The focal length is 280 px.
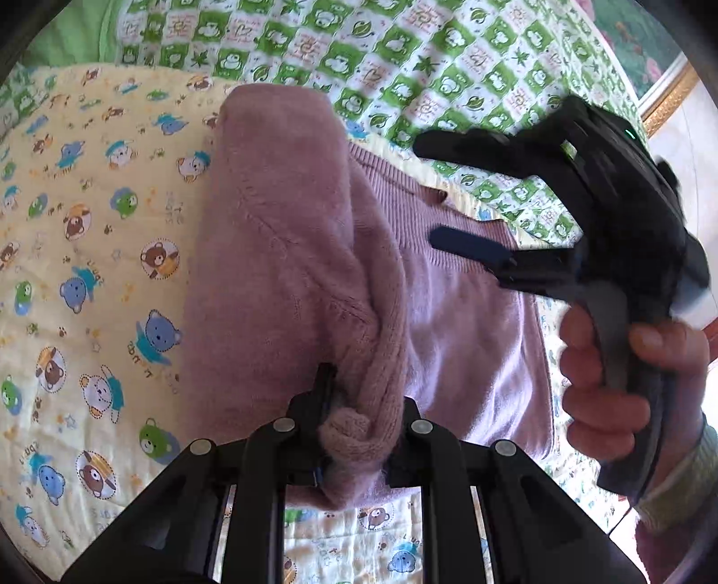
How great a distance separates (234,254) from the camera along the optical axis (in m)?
0.129

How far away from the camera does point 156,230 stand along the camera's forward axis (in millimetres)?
139

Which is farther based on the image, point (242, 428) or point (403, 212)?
point (403, 212)

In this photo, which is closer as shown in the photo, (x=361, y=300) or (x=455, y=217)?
(x=361, y=300)

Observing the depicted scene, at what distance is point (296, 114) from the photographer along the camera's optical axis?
14.9cm

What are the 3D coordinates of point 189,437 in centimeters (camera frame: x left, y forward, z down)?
(8.8, 11.1, 7.2)

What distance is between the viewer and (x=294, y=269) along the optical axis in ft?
0.412

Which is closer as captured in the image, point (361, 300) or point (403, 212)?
point (361, 300)

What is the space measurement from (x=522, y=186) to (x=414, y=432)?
45.1cm

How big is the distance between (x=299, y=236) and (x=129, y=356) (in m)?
0.118

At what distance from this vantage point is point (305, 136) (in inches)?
5.86

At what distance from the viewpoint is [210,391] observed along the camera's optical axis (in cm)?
12.1

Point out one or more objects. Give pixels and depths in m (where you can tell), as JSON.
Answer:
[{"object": "yellow bear-print blanket", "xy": [90, 269]}, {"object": "mauve knitted sweater", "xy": [471, 324], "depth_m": 0.239}]

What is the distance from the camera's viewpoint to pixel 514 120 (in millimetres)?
260

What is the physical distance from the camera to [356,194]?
0.531ft

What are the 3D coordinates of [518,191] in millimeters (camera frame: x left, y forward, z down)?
(-273, 375, -184)

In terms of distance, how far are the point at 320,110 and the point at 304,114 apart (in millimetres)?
14
